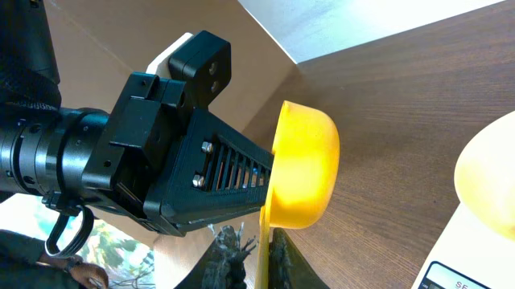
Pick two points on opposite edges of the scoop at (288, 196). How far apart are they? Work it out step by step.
Actual size: about 2.7 cm
Edges: (267, 193), (326, 204)
Apparent size = sqrt((326 - 267)^2 + (204 - 193)^2) = 60 px
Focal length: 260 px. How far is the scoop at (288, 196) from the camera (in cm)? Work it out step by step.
Depth = focal length * actual size / apparent size = 260 * 2.7 / 60 = 11.7 cm
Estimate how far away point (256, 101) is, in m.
0.919
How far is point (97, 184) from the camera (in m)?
0.104
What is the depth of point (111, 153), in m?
0.109
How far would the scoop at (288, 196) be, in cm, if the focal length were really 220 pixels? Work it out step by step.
Depth = focal length * actual size / apparent size = 220 * 2.7 / 60 = 9.9 cm
